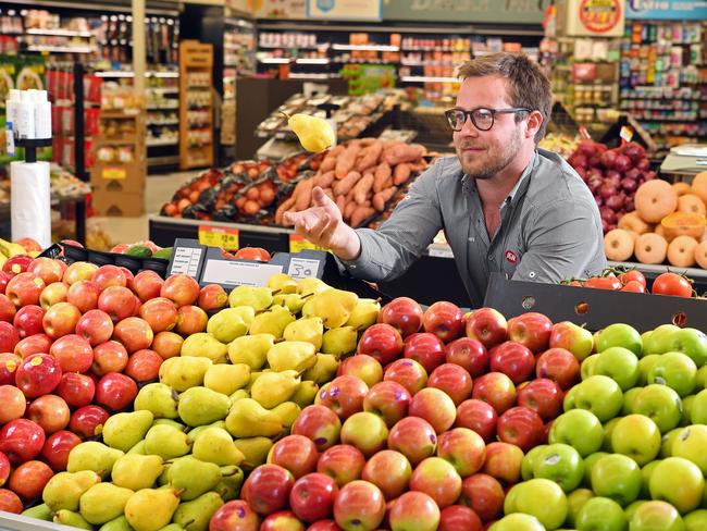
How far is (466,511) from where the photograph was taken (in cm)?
156

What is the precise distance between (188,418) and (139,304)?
565 millimetres

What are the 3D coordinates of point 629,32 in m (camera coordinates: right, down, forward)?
(3.65, -3.09, 12.96)

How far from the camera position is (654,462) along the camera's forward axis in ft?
5.14

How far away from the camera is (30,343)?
2225 millimetres

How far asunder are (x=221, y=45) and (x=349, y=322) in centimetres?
1507

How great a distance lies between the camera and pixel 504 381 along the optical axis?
1.82 metres

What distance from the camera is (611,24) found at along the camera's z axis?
33.5 feet

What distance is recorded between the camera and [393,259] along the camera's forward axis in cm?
304

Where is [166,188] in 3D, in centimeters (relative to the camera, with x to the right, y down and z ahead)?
(-265, -109, 1391)

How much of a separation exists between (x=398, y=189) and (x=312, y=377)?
352cm

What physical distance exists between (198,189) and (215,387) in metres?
3.83

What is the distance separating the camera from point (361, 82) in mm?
12281

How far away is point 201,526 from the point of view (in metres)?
1.71

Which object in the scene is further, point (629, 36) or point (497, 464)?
point (629, 36)

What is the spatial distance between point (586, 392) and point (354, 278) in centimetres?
118

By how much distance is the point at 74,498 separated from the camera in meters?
1.80

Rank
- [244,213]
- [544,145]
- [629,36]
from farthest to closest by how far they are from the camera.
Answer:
[629,36] → [544,145] → [244,213]

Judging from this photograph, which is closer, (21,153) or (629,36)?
(21,153)

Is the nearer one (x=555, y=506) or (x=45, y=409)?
(x=555, y=506)

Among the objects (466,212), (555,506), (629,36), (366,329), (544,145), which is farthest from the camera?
(629,36)

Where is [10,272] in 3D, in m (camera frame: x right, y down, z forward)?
(-0.92, 0.02, 2.63)

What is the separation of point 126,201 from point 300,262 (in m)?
9.25
